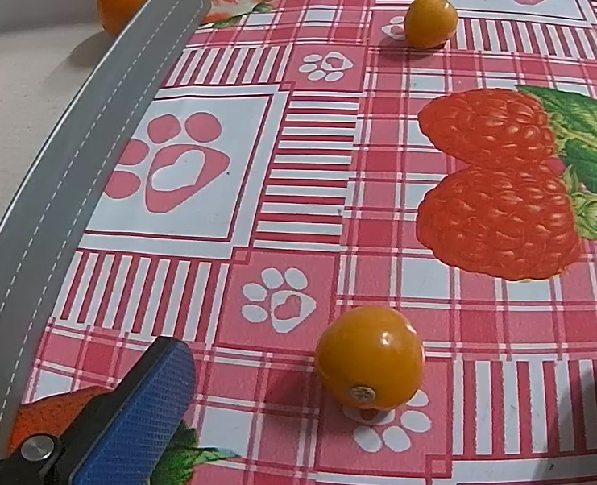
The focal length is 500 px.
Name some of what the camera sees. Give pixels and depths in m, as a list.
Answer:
- smaller orange fruit (429, 21): 0.167 m

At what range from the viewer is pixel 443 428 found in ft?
0.345

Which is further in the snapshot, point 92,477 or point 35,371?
point 35,371

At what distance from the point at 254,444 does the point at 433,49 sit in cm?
15.3

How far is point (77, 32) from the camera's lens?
0.222 metres

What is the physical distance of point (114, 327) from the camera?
5.28 inches

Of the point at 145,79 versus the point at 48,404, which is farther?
the point at 145,79

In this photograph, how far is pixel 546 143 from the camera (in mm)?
144

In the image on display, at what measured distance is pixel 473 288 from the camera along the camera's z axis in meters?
0.122

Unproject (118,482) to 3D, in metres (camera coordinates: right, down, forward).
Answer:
(-0.035, 0.044, 0.081)

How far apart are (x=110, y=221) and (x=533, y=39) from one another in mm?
174

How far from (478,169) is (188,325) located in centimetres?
9.6

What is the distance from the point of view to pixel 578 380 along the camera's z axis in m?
0.104

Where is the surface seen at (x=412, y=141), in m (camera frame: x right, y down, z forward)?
(0.036, -0.032, 0.153)

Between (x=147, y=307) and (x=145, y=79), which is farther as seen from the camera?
(x=145, y=79)

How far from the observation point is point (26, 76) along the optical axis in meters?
0.209

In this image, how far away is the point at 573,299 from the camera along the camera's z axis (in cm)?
11.5
